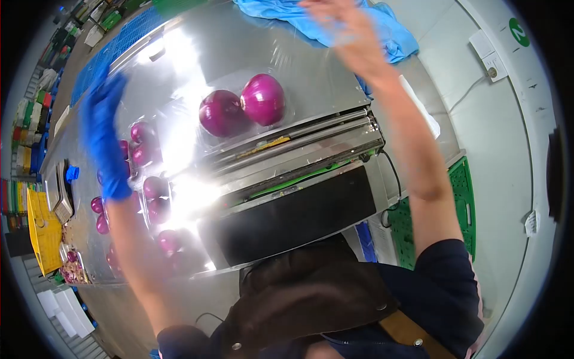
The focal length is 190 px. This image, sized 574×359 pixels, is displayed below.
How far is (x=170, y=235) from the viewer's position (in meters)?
0.475

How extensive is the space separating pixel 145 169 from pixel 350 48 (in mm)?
679

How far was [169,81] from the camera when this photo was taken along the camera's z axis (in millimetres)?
531

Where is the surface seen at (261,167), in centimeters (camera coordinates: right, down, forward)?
(-3.7, -1.5, 36.2)

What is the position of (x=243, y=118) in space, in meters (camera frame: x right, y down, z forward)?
(-0.067, -0.103, 0.321)

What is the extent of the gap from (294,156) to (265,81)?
154 millimetres

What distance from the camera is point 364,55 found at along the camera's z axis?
0.157 m

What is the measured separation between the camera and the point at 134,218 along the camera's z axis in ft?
1.472

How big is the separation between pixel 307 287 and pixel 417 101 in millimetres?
709

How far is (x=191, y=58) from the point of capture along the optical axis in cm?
51.9

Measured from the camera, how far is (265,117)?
11.81 inches

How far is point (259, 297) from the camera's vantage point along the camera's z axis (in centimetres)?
23.1

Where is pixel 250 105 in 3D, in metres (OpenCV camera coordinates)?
(-0.049, -0.116, 0.288)

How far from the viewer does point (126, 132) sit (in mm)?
504

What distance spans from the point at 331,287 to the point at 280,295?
0.074 metres

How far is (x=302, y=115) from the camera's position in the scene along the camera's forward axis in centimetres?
35.7
